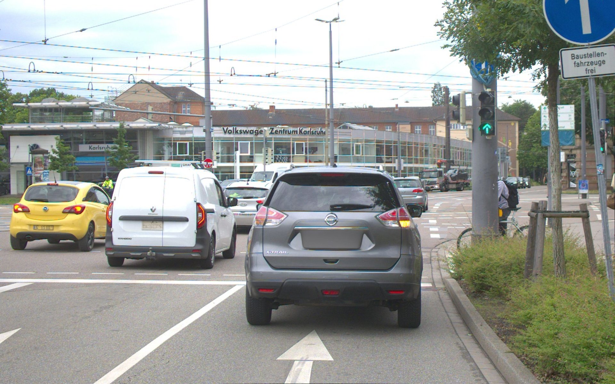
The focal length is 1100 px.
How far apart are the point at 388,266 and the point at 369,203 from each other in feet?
3.71

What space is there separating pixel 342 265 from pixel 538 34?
280 centimetres

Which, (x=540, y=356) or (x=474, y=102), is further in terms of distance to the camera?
(x=474, y=102)

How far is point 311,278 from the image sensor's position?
34.0 feet

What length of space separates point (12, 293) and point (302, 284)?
5.63 metres

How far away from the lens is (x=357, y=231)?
34.0ft

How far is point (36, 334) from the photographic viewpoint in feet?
35.2

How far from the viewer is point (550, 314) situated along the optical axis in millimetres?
8911

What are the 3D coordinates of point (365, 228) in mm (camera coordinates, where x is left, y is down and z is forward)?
(-567, 382, 10372)

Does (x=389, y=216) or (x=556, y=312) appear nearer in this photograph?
(x=556, y=312)

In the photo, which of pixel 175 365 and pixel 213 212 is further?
pixel 213 212

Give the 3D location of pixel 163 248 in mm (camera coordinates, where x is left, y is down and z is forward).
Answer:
(2330, 984, 17968)

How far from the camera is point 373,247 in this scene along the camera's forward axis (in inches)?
410

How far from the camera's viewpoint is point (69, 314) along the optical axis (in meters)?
12.3

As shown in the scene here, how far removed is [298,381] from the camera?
8.37 meters

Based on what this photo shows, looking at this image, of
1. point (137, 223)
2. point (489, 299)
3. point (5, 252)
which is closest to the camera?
point (489, 299)

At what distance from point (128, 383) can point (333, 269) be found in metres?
2.72

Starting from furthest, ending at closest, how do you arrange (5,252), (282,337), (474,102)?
(5,252), (474,102), (282,337)

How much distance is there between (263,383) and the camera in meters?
8.25

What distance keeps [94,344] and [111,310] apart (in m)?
2.63

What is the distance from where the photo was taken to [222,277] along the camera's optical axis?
57.0 feet

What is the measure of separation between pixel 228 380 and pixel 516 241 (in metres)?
9.18

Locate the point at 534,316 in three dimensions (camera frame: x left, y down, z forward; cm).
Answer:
(-193, 107, 923)
